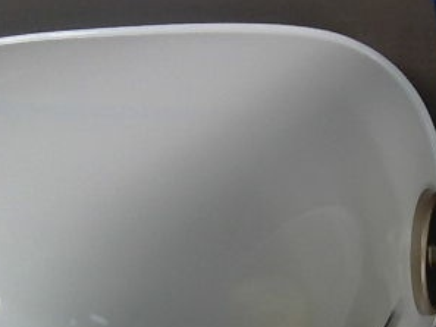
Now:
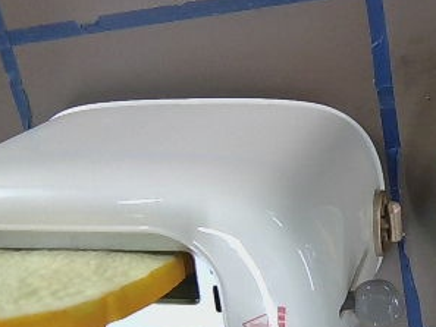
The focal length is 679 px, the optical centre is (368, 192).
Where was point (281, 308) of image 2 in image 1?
out of view
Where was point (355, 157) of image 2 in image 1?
[380, 131]
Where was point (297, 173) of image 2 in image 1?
[193, 189]
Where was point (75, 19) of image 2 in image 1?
out of view
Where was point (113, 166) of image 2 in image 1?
out of view
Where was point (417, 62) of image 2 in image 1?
out of view
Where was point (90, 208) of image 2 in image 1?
out of view
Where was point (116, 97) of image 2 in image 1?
[32, 31]
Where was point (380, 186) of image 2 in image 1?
out of view
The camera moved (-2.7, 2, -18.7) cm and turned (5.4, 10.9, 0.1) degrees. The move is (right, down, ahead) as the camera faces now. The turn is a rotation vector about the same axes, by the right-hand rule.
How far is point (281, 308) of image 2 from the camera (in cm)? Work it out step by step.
In image 1: out of view, so can't triangulate
Depth ≈ 28.7 cm
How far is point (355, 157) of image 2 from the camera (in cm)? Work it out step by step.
In image 1: (380, 131)
Lens distortion: small
Corrected for the turn = (380, 131) rotated by (-5.4, -10.9, -0.1) degrees = (250, 195)
Parallax in x = 250 − 355 = -105 px
Pixels from centre = 250 − 368 = -118 px
Depth = (focal length × move right − pixels from centre × move ahead) ÷ parallax = (679 × (-2.7) − (-118) × (-18.7)) ÷ (-105) = (-1833.3 − 2206.6) ÷ (-105) = -4039.9 ÷ (-105) = 38.5 cm
